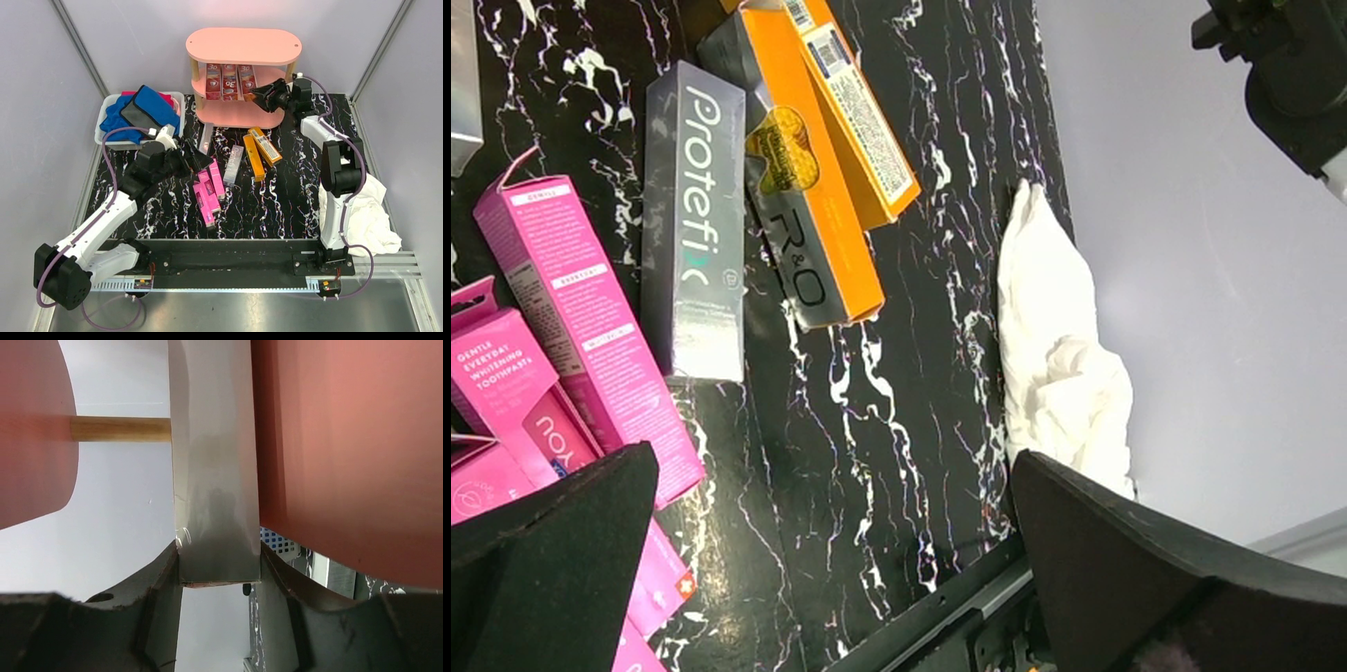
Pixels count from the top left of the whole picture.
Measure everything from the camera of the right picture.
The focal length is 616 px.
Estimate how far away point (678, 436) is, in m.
0.30
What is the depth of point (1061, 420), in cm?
58.2
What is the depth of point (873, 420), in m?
0.46
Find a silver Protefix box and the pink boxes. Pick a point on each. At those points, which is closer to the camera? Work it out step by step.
Silver Protefix box: pixel (693, 221), depth: about 32.1 cm
Pink boxes: pixel (578, 315), depth: about 27.4 cm
Comparison: 27.4 < 32.1
Closer to the camera: pink boxes
